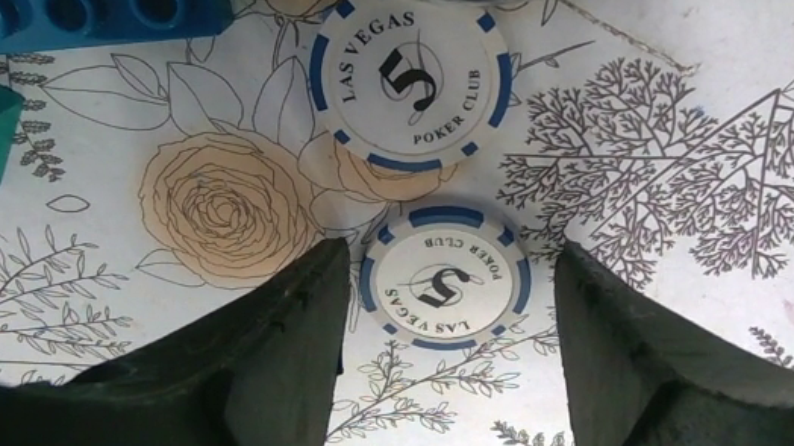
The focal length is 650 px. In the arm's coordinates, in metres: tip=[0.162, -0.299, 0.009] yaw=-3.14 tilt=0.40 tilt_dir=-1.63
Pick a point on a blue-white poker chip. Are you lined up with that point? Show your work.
Blue-white poker chip: pixel (443, 284)
Going straight down, the gripper lands at: (448, 250)
Offset right in the image ≈ -0.002 m
Offset up in the image ≈ -0.010 m
Image right, in the arm's axes = (cos(yaw), sin(yaw)) = (cos(-3.14), sin(-3.14)) = (-1.000, -0.002)
Image up, in the arm's axes = (-sin(yaw), cos(yaw)) = (0.002, -1.000)
Move = offset right * image right + offset up * image up = -0.002 * (-1.000, -0.002) + (-0.010) * (0.002, -1.000) = (0.002, 0.010) m
Target = tip + move = (0.162, -0.299) + (0.002, 0.010) = (0.164, -0.289) m
Distance to move = sqrt(0.002^2 + 0.010^2) = 0.010 m
Lined up (within 0.02 m)? 0.010 < 0.02, so yes
